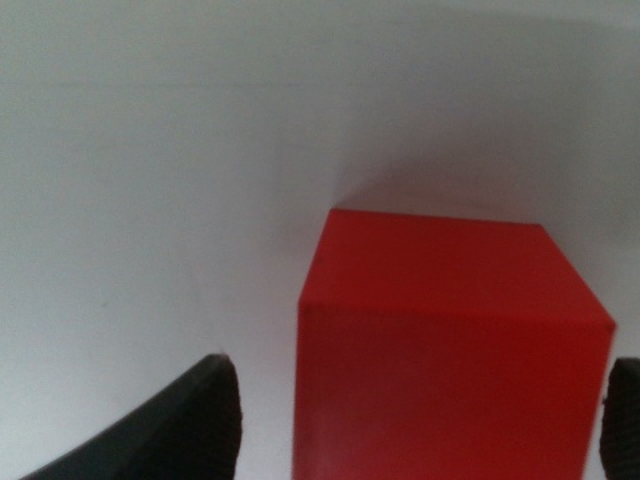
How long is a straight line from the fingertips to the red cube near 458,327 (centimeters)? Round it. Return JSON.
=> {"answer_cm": 3}
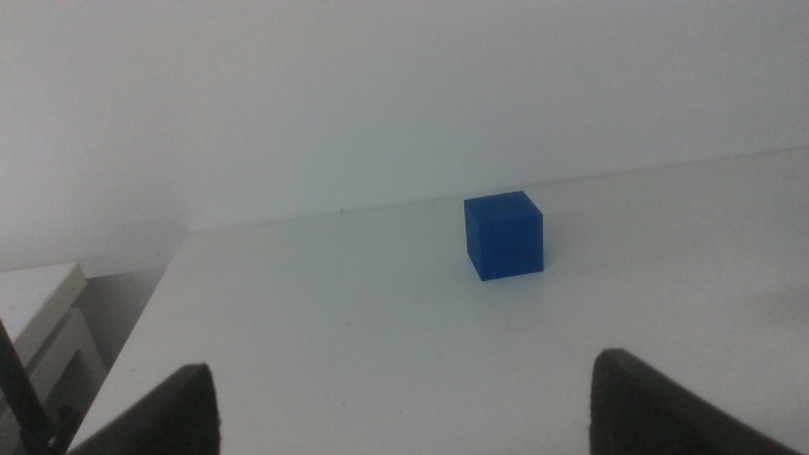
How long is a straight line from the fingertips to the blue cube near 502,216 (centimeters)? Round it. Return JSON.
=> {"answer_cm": 37}
